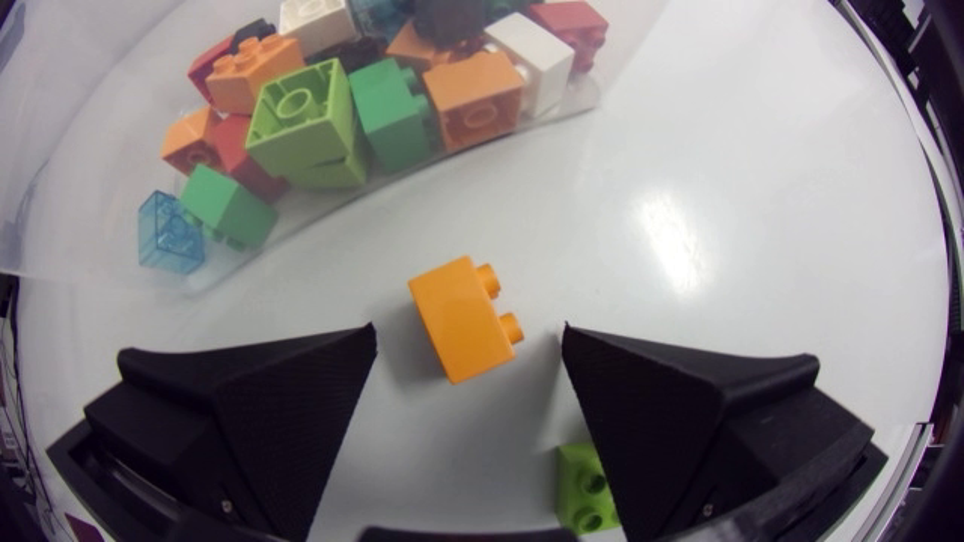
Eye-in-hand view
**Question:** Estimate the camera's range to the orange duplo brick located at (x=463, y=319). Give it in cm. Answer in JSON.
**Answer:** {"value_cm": 9}

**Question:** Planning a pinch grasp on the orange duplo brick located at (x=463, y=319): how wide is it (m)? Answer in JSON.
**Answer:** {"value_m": 0.02}

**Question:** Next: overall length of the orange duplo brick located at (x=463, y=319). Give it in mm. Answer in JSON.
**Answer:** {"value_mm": 31}

